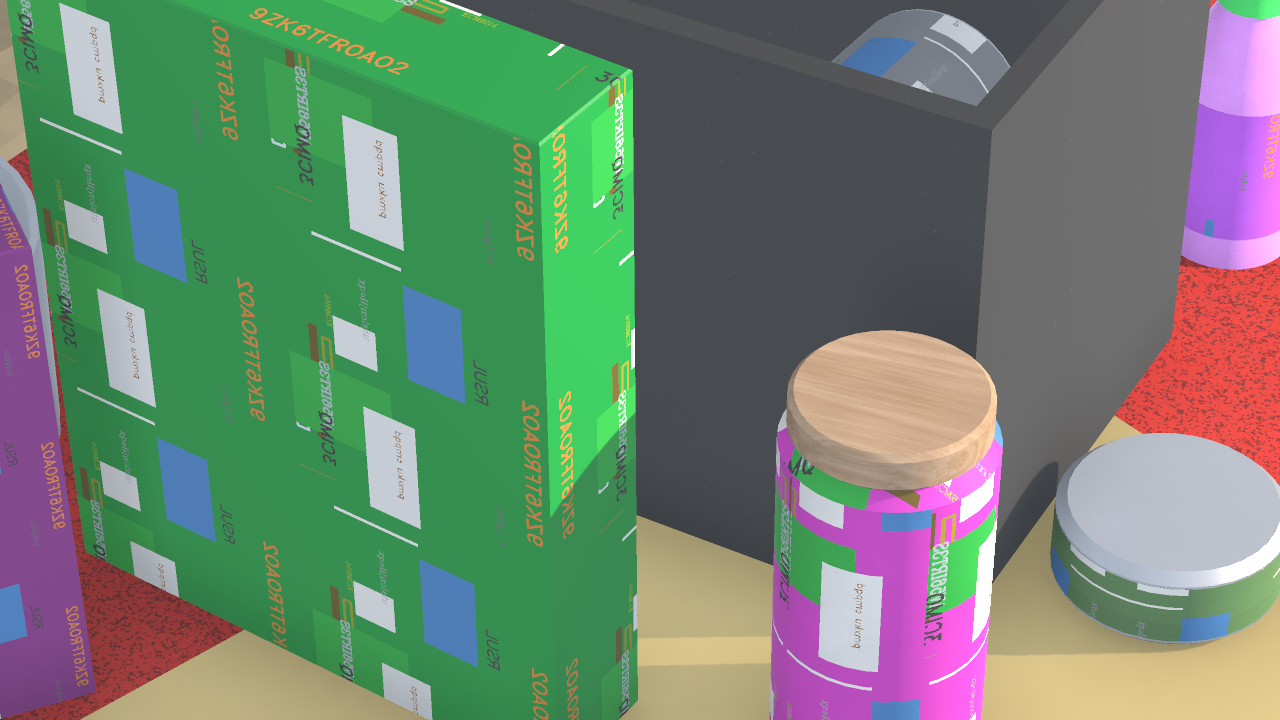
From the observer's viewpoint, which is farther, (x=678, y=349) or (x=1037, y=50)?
(x=678, y=349)

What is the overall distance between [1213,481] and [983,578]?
0.158 meters

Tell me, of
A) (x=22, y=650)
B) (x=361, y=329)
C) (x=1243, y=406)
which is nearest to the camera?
(x=361, y=329)

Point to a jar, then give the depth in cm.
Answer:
(884, 532), 107.7 cm

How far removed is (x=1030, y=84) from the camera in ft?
3.634

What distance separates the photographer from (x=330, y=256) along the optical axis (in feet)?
3.555

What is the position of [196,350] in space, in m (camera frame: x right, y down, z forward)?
(-0.151, -0.003, 1.152)

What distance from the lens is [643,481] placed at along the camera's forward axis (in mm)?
1264

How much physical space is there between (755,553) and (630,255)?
0.214 metres

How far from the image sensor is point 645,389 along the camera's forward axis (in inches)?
48.64

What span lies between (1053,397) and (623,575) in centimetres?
19.0

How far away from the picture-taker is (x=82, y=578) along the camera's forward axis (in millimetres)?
1250

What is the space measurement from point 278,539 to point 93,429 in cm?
8.5

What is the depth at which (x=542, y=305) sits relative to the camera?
3.401 feet

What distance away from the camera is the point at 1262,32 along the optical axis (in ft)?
4.381

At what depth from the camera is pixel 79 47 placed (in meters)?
1.101

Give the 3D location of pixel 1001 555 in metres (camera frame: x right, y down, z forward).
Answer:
(0.133, 0.072, 1.244)

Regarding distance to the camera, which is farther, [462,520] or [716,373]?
[716,373]
